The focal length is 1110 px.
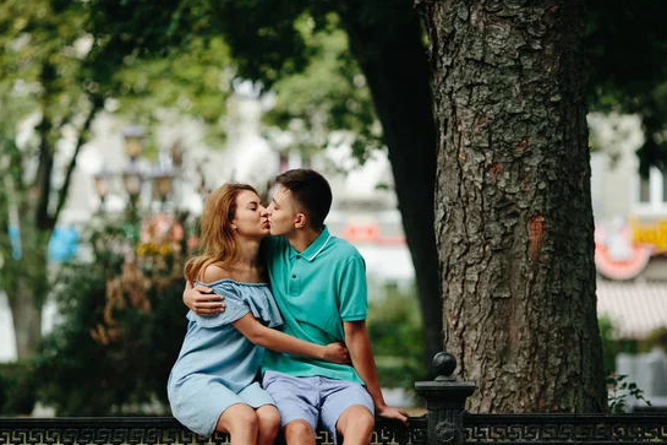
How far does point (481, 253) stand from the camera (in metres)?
5.28

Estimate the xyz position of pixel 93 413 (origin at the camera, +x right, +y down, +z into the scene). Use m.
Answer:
(-2.97, 2.36, 13.72)

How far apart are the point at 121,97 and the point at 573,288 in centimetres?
1433

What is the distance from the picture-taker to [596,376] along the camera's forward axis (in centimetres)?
535

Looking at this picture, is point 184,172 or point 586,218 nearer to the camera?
point 586,218

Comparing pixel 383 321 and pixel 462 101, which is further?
pixel 383 321

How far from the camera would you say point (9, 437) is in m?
4.92

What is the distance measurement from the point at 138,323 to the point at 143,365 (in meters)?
0.55

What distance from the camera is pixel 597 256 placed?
103 ft

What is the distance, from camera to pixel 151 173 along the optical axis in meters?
16.2

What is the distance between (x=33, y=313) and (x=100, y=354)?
937 centimetres

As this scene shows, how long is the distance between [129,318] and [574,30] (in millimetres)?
8945

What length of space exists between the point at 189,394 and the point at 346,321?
73 centimetres

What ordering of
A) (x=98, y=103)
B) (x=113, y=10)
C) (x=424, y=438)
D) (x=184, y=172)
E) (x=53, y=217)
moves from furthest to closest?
(x=53, y=217) → (x=98, y=103) → (x=184, y=172) → (x=113, y=10) → (x=424, y=438)

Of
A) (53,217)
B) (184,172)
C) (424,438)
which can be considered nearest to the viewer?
(424,438)

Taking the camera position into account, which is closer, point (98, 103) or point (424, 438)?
point (424, 438)

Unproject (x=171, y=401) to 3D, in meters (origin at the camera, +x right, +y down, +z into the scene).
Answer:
(-0.68, 0.76, 4.69)

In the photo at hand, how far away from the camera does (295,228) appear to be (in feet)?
16.0

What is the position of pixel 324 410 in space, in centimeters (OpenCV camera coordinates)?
(-4, 78, 461)

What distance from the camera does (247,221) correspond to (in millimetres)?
4875

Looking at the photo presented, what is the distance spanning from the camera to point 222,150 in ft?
83.4

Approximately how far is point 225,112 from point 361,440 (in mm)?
18291

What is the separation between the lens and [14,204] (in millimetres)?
22163
